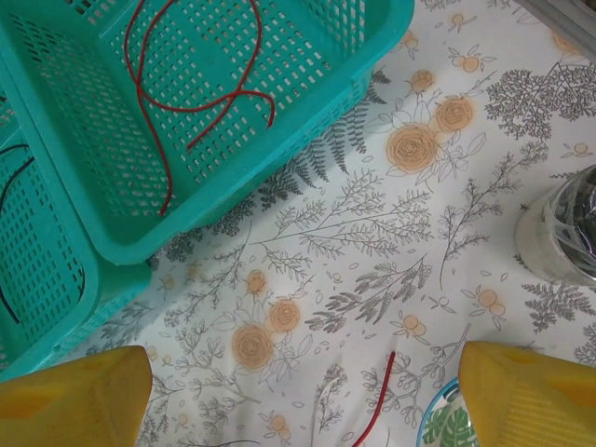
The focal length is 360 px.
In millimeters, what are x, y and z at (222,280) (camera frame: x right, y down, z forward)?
(-72, 53, 335)

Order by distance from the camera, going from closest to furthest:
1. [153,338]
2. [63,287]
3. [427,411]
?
[427,411] < [153,338] < [63,287]

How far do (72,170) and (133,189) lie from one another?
0.048m

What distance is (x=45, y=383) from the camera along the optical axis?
7.2 centimetres

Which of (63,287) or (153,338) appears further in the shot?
(63,287)

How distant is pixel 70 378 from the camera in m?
0.073

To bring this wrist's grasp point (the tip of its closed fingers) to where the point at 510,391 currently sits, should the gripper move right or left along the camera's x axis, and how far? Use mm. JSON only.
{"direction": "right", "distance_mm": 42}

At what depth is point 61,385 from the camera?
0.072 meters

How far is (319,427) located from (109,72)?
0.419 m

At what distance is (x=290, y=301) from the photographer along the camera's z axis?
31.2 centimetres

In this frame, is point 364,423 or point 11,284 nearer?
point 364,423

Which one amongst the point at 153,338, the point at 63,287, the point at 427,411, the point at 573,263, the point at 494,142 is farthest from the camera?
the point at 63,287

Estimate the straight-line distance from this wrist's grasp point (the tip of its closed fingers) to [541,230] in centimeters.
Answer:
19.1

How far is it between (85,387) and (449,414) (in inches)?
9.56

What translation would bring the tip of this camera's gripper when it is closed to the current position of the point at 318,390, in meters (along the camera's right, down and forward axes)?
(0.014, 0.100, 0.201)

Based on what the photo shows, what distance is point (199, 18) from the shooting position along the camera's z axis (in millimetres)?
379

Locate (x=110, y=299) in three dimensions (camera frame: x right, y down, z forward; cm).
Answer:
(-15.2, 6.1, 28.7)

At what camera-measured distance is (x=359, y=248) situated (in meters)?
0.299

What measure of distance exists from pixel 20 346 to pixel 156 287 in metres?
0.187

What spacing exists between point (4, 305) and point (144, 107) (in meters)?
0.281

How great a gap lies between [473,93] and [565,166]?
8.6 centimetres

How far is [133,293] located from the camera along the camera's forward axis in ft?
1.114

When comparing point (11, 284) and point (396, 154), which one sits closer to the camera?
point (396, 154)

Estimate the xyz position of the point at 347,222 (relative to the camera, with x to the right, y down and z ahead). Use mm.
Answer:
(39, -1, 305)

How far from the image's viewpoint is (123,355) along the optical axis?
0.084 metres

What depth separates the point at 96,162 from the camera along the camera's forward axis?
11.53 inches

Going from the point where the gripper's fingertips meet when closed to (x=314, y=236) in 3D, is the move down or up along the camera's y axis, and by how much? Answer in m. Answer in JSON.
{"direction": "up", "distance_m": 0.025}
